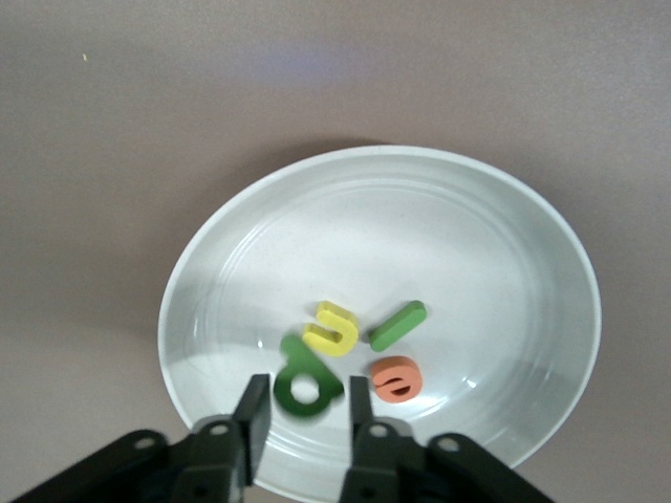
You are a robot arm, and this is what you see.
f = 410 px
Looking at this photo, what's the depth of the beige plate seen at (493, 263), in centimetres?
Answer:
That's 18.7 centimetres.
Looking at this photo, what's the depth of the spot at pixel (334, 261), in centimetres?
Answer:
That's 18.8 centimetres.
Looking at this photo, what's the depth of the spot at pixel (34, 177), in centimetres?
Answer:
That's 17.7 centimetres.
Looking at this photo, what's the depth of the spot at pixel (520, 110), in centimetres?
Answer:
That's 16.8 centimetres.
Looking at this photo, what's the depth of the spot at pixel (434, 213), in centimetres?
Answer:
That's 17.5 centimetres.
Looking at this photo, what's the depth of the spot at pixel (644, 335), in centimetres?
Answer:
That's 21.2 centimetres.
